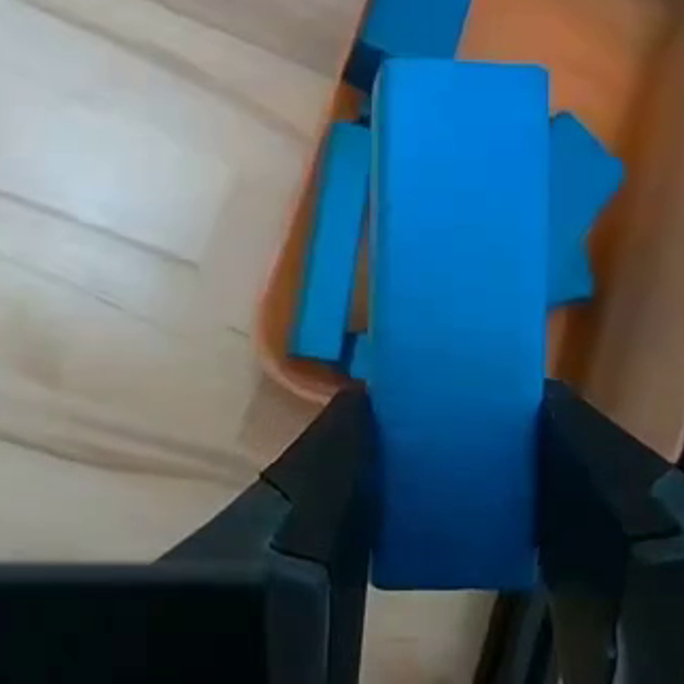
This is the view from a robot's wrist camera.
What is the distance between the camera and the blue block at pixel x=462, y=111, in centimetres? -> 9.3 centimetres
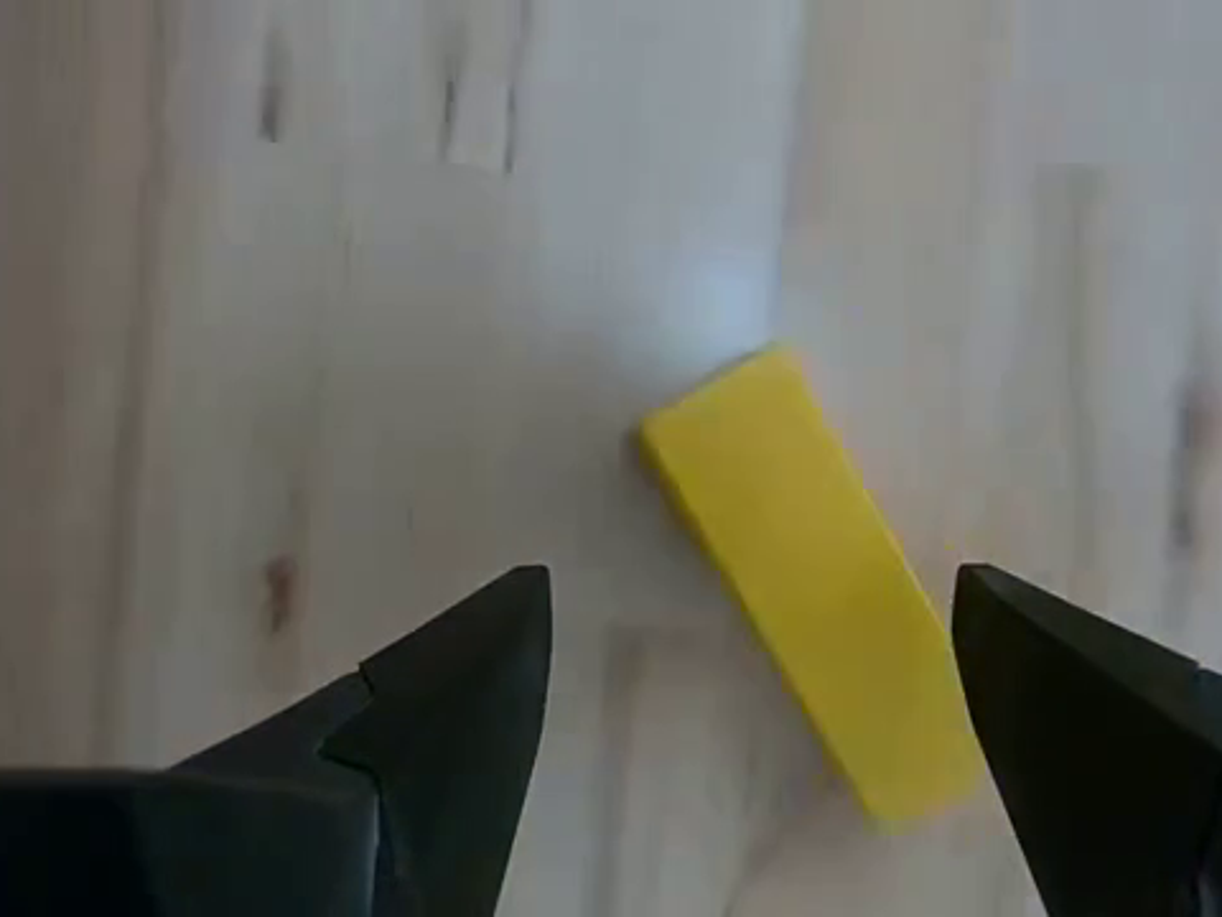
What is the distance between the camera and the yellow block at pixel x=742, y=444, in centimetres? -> 12.6 centimetres
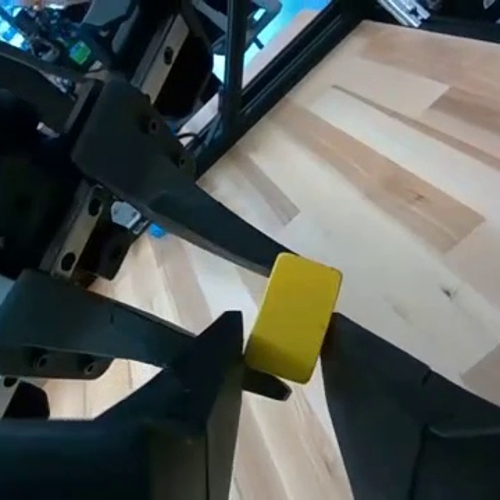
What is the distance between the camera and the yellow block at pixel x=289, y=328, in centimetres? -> 9.8 centimetres
